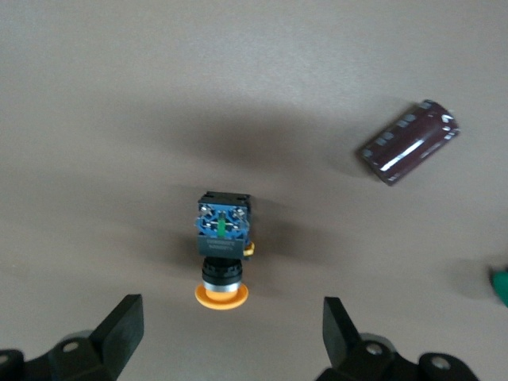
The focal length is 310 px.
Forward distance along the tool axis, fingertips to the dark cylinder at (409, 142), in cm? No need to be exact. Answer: 3
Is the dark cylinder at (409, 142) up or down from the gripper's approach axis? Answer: up
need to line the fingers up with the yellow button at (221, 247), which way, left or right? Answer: left
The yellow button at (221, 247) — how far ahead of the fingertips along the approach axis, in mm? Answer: 47
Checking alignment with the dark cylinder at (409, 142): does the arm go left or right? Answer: right
